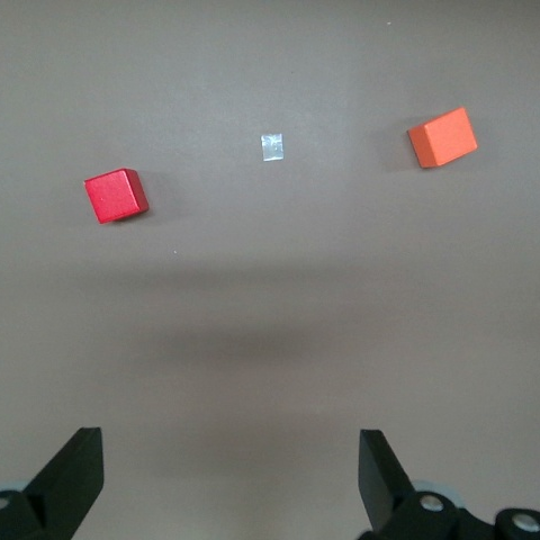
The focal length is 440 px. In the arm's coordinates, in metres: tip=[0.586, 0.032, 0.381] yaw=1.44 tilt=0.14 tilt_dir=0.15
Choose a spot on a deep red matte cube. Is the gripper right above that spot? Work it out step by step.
Deep red matte cube: at (117, 197)
Going straight down, the gripper lands at: (239, 257)
Offset right in the image ≈ -0.131 m
Offset up in the image ≈ 0.080 m
Image right, in the arm's axes = (cos(yaw), sin(yaw)) = (cos(1.44), sin(1.44)) = (0.130, 0.991)
Image up, in the arm's axes = (-sin(yaw), cos(yaw)) = (-0.991, 0.130)
Move = offset right × image right + offset up × image up = -0.131 × (0.130, 0.991) + 0.080 × (-0.991, 0.130) = (-0.096, -0.119) m
Goal = tip + move = (0.586, 0.032) + (-0.096, -0.119) = (0.490, -0.087) m
Distance to move = √((-0.096)² + (-0.119)²) = 0.153 m
Lined up (within 0.02 m)? 0.153 ≥ 0.02, so no
